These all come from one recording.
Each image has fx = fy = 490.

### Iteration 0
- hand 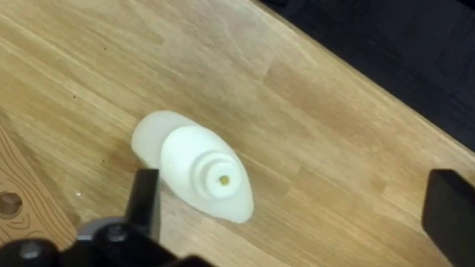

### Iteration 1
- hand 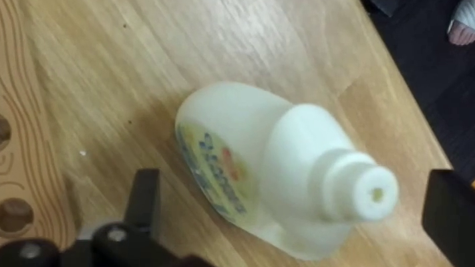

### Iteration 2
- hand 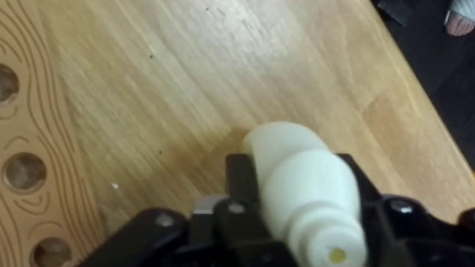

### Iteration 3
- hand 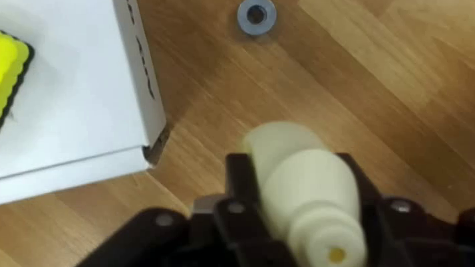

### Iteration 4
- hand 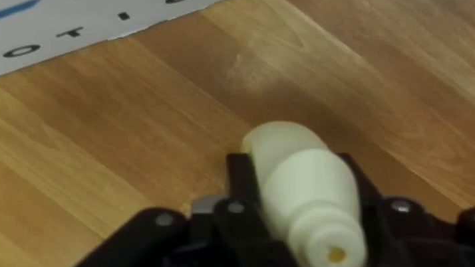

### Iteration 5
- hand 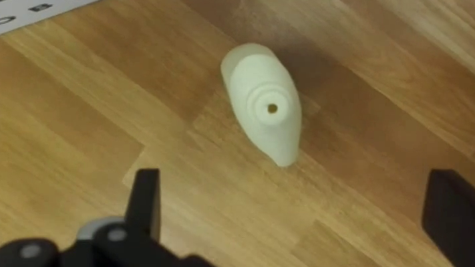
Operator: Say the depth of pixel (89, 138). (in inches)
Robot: 11.0 in
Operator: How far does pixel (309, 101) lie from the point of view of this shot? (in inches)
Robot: 11.0 in
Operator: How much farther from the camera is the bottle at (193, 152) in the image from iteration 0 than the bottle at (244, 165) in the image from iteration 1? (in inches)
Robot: 1.7 in
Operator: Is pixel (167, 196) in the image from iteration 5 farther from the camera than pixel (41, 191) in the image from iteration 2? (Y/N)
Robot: Y
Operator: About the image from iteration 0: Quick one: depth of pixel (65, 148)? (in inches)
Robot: 9.7 in
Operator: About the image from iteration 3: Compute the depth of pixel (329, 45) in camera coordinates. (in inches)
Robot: 12.4 in
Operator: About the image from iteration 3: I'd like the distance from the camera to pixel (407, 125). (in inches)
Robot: 12.8 in
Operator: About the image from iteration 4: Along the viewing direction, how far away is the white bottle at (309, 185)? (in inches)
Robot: 5.5 in
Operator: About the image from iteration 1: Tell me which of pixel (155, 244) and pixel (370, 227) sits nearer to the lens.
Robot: Pixel (155, 244)
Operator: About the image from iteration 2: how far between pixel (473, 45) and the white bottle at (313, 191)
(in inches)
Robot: 52.9 in
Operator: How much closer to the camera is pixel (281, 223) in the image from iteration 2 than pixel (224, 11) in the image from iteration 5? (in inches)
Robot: 5.5 in
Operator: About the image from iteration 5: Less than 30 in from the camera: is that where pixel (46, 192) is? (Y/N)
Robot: Y
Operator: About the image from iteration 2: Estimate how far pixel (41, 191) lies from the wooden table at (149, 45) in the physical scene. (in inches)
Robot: 2.6 in
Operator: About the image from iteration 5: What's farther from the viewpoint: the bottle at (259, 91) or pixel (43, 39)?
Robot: Pixel (43, 39)
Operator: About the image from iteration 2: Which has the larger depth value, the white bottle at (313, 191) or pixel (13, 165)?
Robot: Pixel (13, 165)
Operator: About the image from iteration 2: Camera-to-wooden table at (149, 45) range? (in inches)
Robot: 7.2 in
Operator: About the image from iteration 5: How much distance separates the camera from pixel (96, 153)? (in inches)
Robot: 11.0 in
